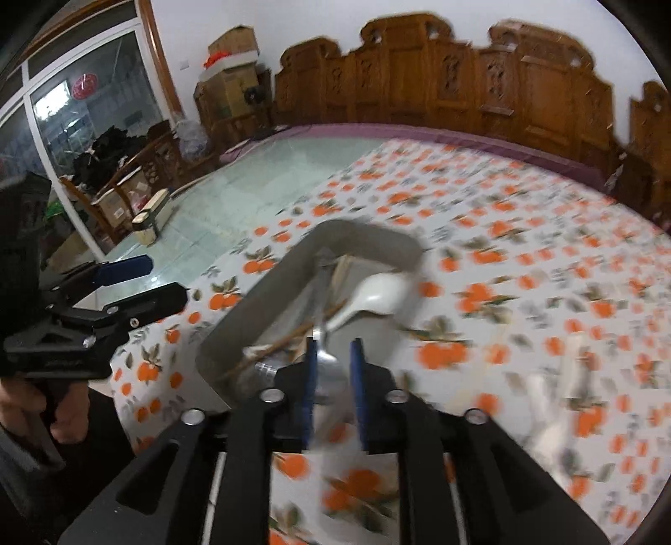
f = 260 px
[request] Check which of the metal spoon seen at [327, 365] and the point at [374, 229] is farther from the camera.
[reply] point at [374, 229]
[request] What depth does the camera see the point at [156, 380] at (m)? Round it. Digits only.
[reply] 0.23
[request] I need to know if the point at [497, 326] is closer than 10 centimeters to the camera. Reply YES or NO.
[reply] NO.
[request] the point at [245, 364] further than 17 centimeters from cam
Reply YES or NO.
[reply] YES.
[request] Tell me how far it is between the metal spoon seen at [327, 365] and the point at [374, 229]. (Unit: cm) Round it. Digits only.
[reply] 14
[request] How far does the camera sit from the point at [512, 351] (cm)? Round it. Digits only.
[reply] 18
